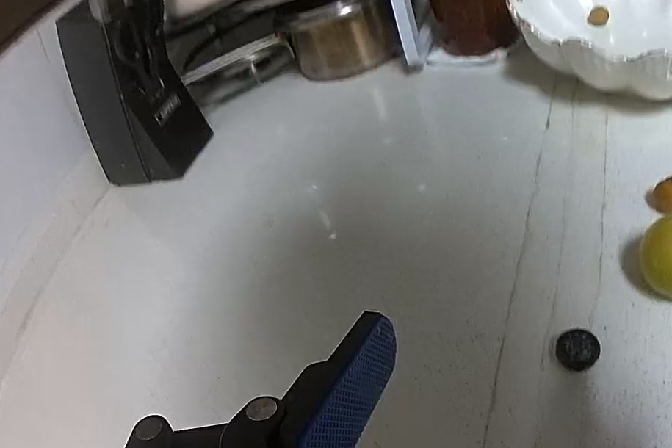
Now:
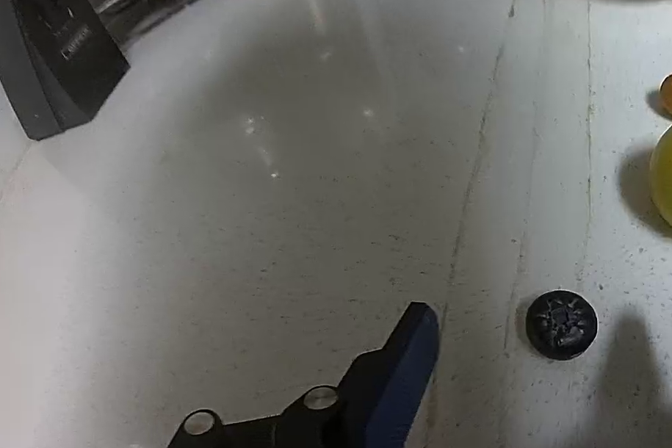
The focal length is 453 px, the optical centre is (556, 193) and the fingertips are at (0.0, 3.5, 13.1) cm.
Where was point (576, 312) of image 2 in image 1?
[586, 341]
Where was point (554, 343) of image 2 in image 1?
[572, 360]
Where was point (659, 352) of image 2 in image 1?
[641, 370]
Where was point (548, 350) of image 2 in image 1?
[569, 365]
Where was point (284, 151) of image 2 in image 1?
[346, 216]
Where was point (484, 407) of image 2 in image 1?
[526, 400]
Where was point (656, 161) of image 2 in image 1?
[643, 246]
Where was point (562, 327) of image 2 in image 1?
[578, 350]
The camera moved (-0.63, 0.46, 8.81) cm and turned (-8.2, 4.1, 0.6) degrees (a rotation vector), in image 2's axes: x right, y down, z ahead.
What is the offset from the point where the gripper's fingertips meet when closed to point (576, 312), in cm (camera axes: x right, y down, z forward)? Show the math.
Same point in image 1: (586, 341)
Lens distortion: too large to triangulate
Estimated depth ~ 13.8 cm
Right of the camera = (x - centre x) * depth / focal length = (576 - 556) * 13.8 / 453 = 0.6 cm
Down from the camera = (y - centre y) * depth / focal length = (312 - 193) * 13.8 / 453 = 3.6 cm
From the fingertips = (right, down, depth) - fingertips = (0.6, 3.6, 13.8) - (0.0, 3.5, 13.1) = (0.6, 0.1, 0.7) cm
Between the fingers? maybe
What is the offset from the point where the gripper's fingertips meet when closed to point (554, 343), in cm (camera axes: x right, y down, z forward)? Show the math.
Same point in image 1: (572, 360)
Lens distortion: too large to triangulate
Estimated depth ~ 13.4 cm
Right of the camera ~ -0.1 cm
Down from the camera ~ 4.6 cm
From the fingertips = (right, down, depth) - fingertips = (-0.1, 4.6, 13.4) - (0.0, 3.5, 13.1) = (-0.1, 1.1, 0.3) cm
Between the fingers? maybe
